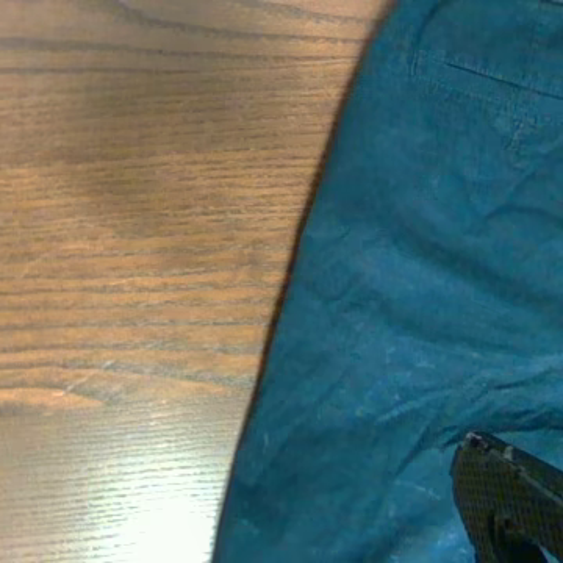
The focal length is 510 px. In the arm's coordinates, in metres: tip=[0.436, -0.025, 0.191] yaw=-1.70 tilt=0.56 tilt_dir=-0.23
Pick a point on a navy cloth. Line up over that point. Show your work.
Navy cloth: at (496, 310)
Spot straight below the gripper: (193, 374)
Offset right in the picture ≈ 0.182 m
Offset up in the picture ≈ 0.039 m
Picture right, in the arm's axes = (cos(yaw), sin(yaw)) = (cos(-1.70), sin(-1.70)) = (-0.129, -0.992)
Picture up, in the arm's axes = (-sin(yaw), cos(yaw)) = (0.992, -0.129)
Move = offset right × picture right + offset up × picture up = 0.182 × (-0.129, -0.992) + 0.039 × (0.992, -0.129) = (0.015, -0.186) m
New position = tip + move = (0.436, -0.025) + (0.015, -0.186) = (0.451, -0.211) m
Length of the move = √(0.015² + (-0.186)²) = 0.187 m
Already lined up (within 0.02 m)? 0.187 ≥ 0.02, so no
